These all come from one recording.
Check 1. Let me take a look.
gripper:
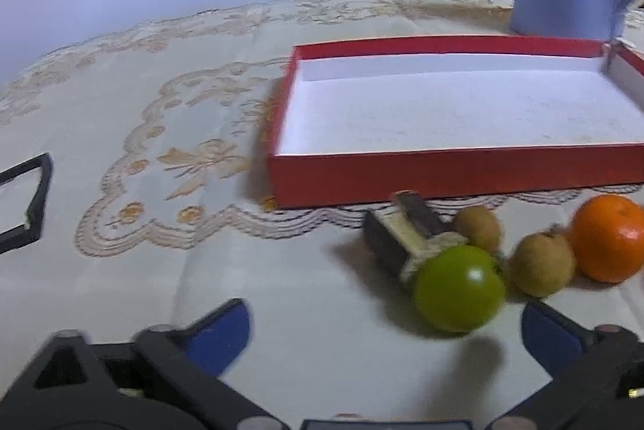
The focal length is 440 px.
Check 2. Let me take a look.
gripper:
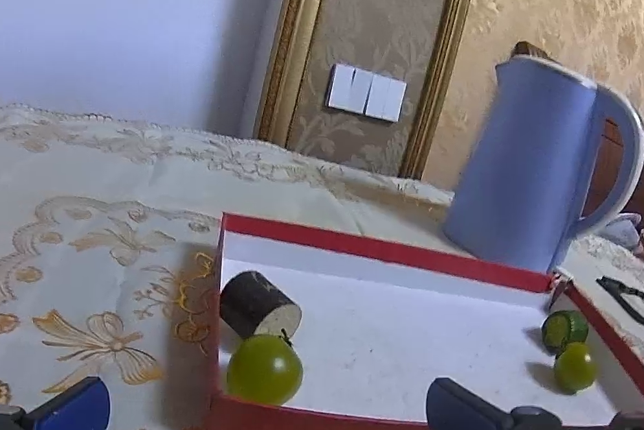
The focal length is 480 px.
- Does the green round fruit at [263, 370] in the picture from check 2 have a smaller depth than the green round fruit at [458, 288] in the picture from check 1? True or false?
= False.
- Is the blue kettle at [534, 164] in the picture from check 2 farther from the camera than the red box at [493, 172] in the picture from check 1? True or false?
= True.
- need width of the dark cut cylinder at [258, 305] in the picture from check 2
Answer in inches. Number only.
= 1.8
